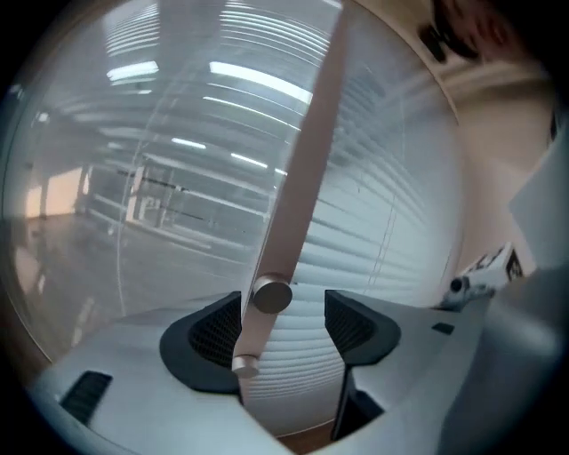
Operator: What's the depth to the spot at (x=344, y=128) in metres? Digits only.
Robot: 0.190
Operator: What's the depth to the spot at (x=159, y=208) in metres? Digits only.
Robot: 0.128
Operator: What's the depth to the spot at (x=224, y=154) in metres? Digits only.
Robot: 0.143
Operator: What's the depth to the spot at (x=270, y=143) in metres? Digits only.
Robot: 0.156
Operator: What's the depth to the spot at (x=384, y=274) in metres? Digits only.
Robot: 0.259
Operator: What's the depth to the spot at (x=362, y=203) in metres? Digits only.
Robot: 0.216
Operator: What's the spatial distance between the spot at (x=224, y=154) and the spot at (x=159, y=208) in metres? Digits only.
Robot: 0.104
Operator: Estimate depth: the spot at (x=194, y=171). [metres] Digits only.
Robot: 0.137
